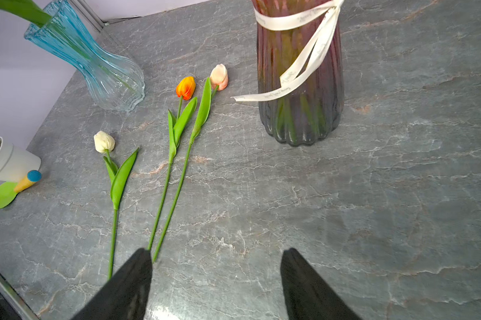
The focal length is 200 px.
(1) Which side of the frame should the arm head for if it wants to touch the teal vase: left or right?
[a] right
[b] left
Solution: b
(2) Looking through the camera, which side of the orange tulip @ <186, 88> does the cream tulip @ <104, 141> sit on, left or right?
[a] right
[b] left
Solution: b
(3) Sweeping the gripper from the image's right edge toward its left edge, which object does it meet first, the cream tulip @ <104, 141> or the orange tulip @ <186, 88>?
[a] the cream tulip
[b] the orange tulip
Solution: b
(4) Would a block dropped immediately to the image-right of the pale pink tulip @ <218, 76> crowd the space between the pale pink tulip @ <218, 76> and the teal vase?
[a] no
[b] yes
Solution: a
